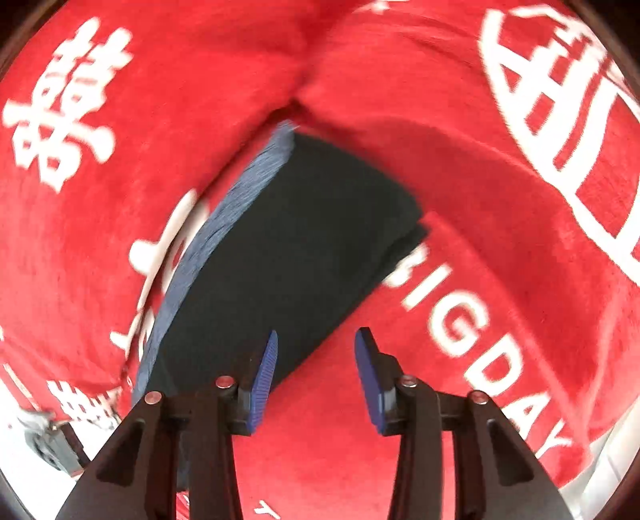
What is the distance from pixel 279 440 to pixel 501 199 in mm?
249

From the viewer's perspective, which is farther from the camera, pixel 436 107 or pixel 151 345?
pixel 151 345

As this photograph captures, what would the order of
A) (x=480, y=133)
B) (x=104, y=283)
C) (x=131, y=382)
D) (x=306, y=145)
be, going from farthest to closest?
(x=131, y=382) → (x=104, y=283) → (x=306, y=145) → (x=480, y=133)

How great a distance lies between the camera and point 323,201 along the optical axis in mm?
176

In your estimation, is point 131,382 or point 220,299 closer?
point 220,299

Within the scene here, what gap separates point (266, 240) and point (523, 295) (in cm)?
19.5

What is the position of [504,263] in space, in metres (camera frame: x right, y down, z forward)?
(0.124, -0.006, 0.125)

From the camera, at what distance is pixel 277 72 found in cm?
18.8

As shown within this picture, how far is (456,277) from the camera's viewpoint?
138 millimetres

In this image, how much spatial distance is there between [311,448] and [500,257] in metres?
0.195

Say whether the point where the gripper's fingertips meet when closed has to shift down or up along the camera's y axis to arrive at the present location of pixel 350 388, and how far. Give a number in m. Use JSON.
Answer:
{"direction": "down", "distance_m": 0.040}

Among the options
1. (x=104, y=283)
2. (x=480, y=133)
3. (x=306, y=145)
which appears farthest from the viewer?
(x=104, y=283)

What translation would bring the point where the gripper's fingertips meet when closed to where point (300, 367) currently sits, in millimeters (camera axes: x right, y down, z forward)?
(-11, 32, 39)

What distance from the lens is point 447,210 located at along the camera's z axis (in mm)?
147

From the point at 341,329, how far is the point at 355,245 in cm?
5.7

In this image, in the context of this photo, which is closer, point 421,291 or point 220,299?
point 421,291

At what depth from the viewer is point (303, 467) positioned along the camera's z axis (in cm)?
15.9

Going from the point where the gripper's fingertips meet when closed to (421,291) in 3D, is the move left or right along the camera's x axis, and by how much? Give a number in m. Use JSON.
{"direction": "right", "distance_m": 0.068}

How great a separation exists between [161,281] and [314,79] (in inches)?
12.54

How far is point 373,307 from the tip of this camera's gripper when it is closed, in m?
0.047

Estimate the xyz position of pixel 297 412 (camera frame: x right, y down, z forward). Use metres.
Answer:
(-0.012, 0.107, 0.165)

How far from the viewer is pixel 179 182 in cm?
21.0

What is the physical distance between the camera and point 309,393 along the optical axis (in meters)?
0.162

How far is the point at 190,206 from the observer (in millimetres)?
234

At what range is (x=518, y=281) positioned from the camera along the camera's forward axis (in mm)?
118

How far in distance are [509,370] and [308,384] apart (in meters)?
0.141

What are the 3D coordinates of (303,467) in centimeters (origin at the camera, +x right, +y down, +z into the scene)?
(-0.8, 16.5, 15.8)
